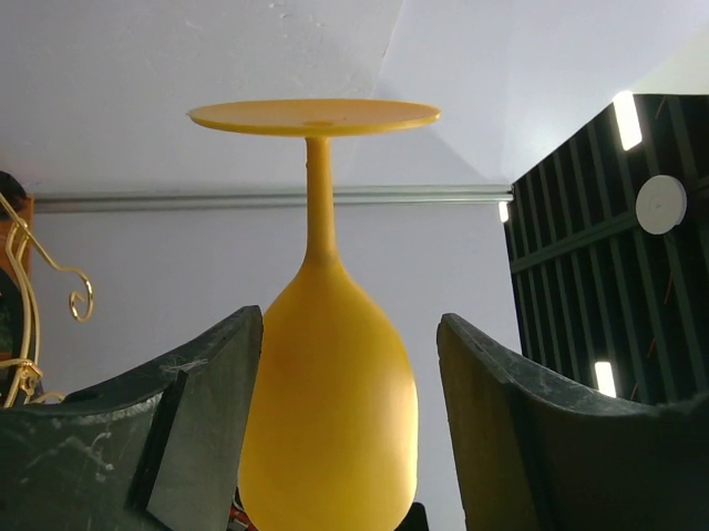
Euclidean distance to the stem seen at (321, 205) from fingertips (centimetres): 4.0
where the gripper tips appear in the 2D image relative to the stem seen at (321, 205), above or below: below
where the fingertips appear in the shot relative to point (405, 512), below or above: above
